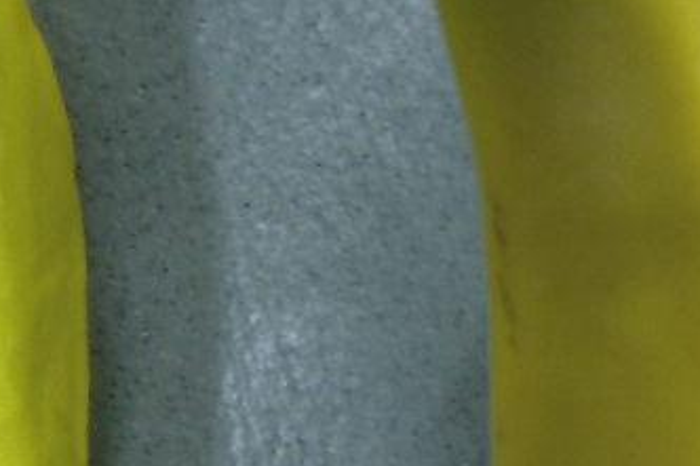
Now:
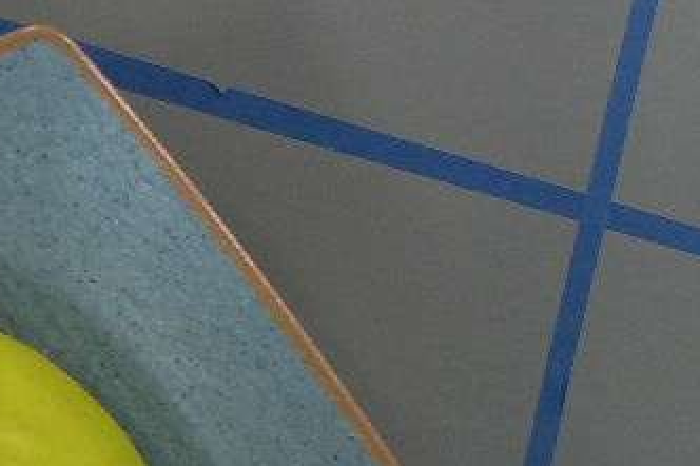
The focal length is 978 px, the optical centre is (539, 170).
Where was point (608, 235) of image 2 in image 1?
out of view
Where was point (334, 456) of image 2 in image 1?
hidden
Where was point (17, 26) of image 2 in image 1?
out of view
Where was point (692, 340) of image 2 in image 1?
out of view
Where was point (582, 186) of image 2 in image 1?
out of view
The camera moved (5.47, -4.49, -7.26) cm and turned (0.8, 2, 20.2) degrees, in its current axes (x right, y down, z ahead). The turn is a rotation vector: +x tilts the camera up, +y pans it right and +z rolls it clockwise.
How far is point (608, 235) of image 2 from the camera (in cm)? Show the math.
Same point in image 1: out of view, so can't triangulate
Depth by eye ~ 35.2 cm
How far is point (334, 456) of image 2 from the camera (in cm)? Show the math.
Same point in image 1: hidden, so can't triangulate
Depth by eye ~ 25.9 cm
